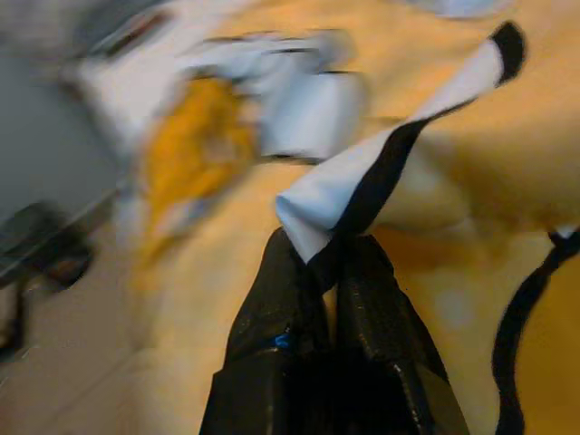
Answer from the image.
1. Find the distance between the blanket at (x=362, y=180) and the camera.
2.7 inches.
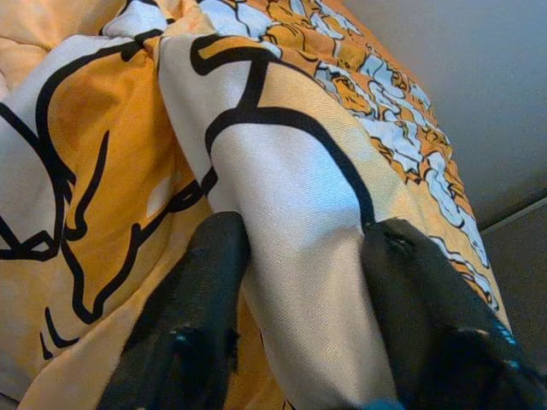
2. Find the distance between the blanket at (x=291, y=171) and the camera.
4.1 inches.
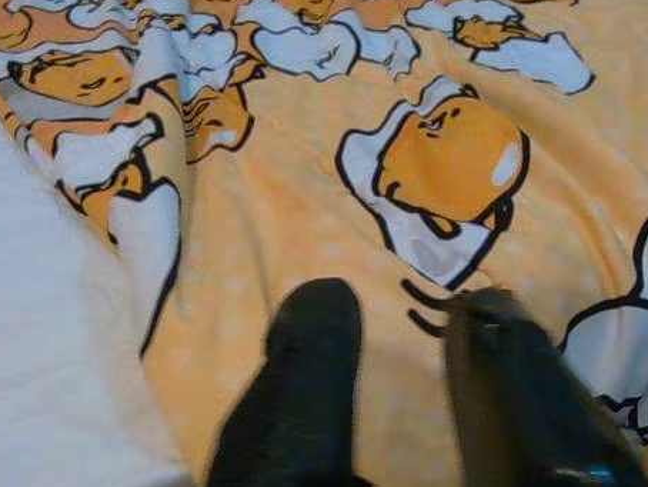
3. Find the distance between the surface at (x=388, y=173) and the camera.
15.8 inches.
